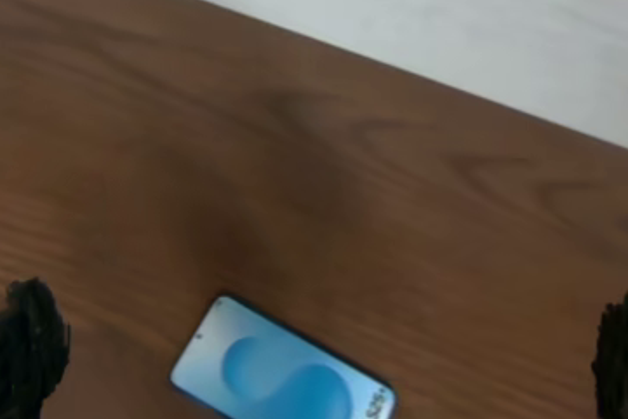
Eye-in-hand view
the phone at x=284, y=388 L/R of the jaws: left
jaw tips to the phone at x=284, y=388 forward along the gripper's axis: 22 centimeters
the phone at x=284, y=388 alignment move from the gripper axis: left 3 centimeters, down 27 centimeters
